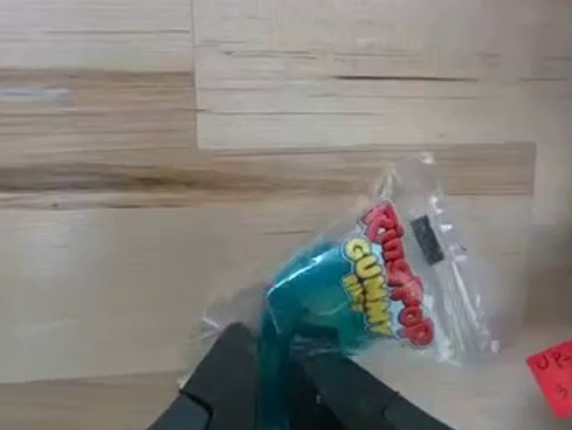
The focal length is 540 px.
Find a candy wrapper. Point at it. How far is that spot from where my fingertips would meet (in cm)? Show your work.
Where the fingertips would meet: at (286, 358), depth ≈ 10.9 cm
Candy wrapper: at (374, 286), depth ≈ 9.5 cm
Ahead = object depth - fingertip depth = 9.5 - 10.9 = -1.4 cm
Right of the fingertips ≈ 1.4 cm
Down from the fingertips ≈ -1.5 cm
Distance = √(ahead² + right² + down²) = √((-1.4)² + 1.4² + (-1.5)²) = 2.5 cm
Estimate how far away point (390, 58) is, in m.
0.091
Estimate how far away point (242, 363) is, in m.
0.086
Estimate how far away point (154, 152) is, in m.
0.086
